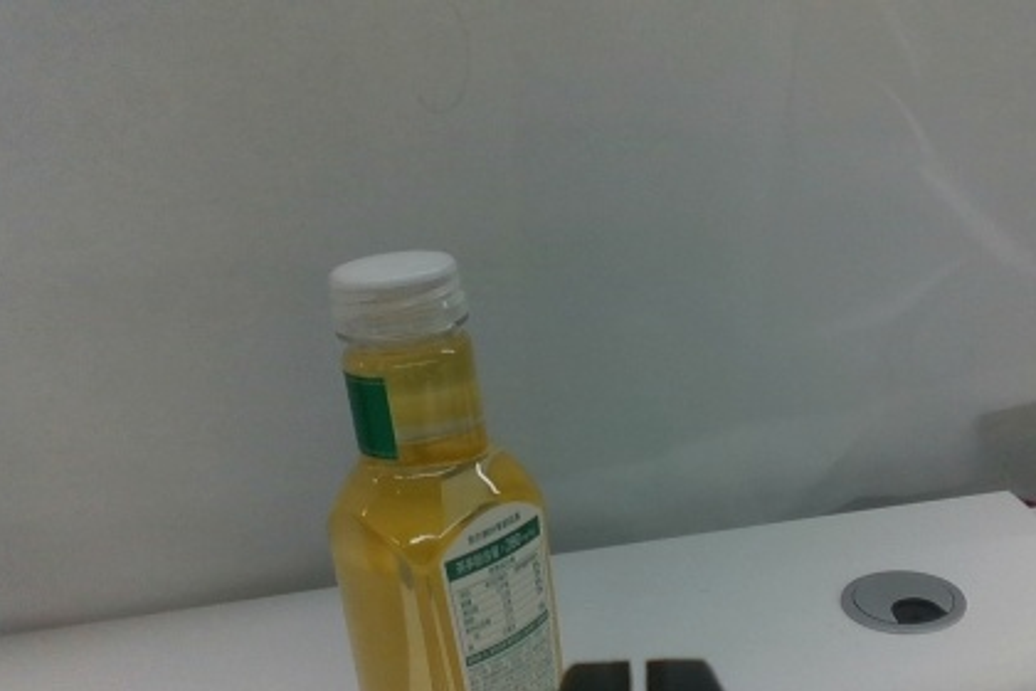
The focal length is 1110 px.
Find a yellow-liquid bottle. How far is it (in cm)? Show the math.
Pixel: (440, 581)
Edge pixels: (335, 563), (548, 540)
Size in pixels = √((548 - 335)² + (563 - 540)²) = 214 px
True size ≈ 6.8 cm
Distance from the camera = focal length × true size / size in pixels = 1110 × 6.8 / 214 = 35.3 cm
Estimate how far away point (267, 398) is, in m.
0.561
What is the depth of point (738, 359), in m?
0.609
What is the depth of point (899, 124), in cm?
58.3
